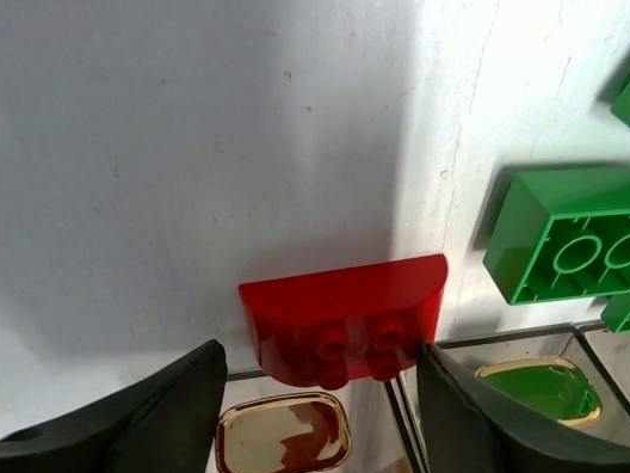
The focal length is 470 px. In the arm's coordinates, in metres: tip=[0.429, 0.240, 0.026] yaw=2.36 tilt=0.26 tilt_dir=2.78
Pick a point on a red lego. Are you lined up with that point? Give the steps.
Red lego: pixel (327, 329)
Where the gripper would land: (319, 345)
Gap right in the picture ~ 0.001 m
Gap up in the picture ~ 0.021 m
Picture right, in the arm's axes = (cos(yaw), sin(yaw)) = (cos(2.36), sin(2.36)) = (-0.710, 0.704)
Picture up, in the arm's axes = (-sin(yaw), cos(yaw)) = (-0.704, -0.710)
Move = gap right * picture right + gap up * picture up = 0.001 * (-0.710, 0.704) + 0.021 * (-0.704, -0.710) = (-0.015, -0.014) m
Goal = tip + move = (0.429, 0.240) + (-0.015, -0.014) = (0.414, 0.226) m
Distance to move = sqrt((-0.015)**2 + (-0.014)**2) = 0.021 m
Lined up (within 0.02 m)? 0.021 >= 0.02, so no
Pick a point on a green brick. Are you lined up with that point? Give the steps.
Green brick: pixel (597, 232)
Where the gripper would land: (319, 345)
Gap right in the picture ~ 0.074 m
Gap up in the picture ~ 0.042 m
Picture right, in the arm's axes = (cos(yaw), sin(yaw)) = (cos(2.36), sin(2.36)) = (-0.710, 0.704)
Picture up, in the arm's axes = (-sin(yaw), cos(yaw)) = (-0.704, -0.710)
Move = gap right * picture right + gap up * picture up = 0.074 * (-0.710, 0.704) + 0.042 * (-0.704, -0.710) = (-0.082, 0.022) m
Goal = tip + move = (0.429, 0.240) + (-0.082, 0.022) = (0.347, 0.262) m
Distance to move = sqrt((-0.082)**2 + 0.022**2) = 0.085 m
Lined up (within 0.02 m)? 0.085 >= 0.02, so no
